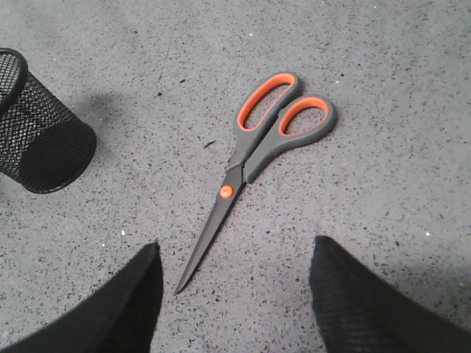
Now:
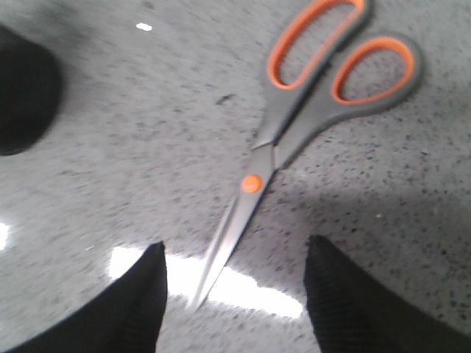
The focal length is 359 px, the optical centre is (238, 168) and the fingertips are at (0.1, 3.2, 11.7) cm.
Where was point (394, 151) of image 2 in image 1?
[324, 166]
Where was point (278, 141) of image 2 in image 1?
[245, 164]
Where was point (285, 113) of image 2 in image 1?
[249, 145]
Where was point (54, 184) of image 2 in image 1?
[81, 209]
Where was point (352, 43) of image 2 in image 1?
[290, 103]
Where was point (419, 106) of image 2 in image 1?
[338, 138]
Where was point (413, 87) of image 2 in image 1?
[333, 127]
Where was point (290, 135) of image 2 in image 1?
[253, 159]
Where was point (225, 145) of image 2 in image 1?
[209, 172]
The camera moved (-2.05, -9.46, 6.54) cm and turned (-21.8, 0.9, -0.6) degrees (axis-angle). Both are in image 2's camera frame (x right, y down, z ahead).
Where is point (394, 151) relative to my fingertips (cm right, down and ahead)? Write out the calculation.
In image 1: (324, 166)
Lens distortion: small
Without the rotation = (324, 166) rotated by (21.8, -0.9, 0.6) degrees = (325, 23)
Shift in y = 23 - 151 = -128 px
Pixels from centre = 23 - 168 = -145 px
Depth = (focal length * move down - pixels from centre * move ahead) / shift = (359 * (-9.46) - (-145) * 6.54) / (-128) = (-3396.14 - (-948.3)) / (-128) = -2447.84 / (-128) = 19.1 cm
Right of the camera = (x - centre x) * depth / focal length = (394 - 238) * 19.1 / 359 = 8.3 cm
Down from the camera = (y - centre y) * depth / focal length = (151 - 168) * 19.1 / 359 = -0.9 cm
Offset = (right, down, depth) - fingertips = (8.3, -0.9, 19.1) - (0.1, 3.2, 11.7) = (8.2, -4.1, 7.4) cm
Between the fingers? no
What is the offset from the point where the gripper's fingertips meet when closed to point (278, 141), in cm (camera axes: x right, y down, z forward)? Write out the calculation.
In image 1: (245, 164)
Lens distortion: small
Without the rotation = (245, 164) rotated by (21.8, -0.9, 0.6) degrees = (240, 20)
Shift in y = 20 - 141 = -121 px
Pixels from centre = 20 - 168 = -148 px
Depth = (focal length * move down - pixels from centre * move ahead) / shift = (359 * (-9.46) - (-148) * 6.54) / (-121) = (-3396.14 - (-967.92)) / (-121) = -2428.22 / (-121) = 20.1 cm
Right of the camera = (x - centre x) * depth / focal length = (278 - 238) * 20.1 / 359 = 2.2 cm
Down from the camera = (y - centre y) * depth / focal length = (141 - 168) * 20.1 / 359 = -1.5 cm
Offset = (right, down, depth) - fingertips = (2.2, -1.5, 20.1) - (0.1, 3.2, 11.7) = (2.1, -4.7, 8.4) cm
Between the fingers? no
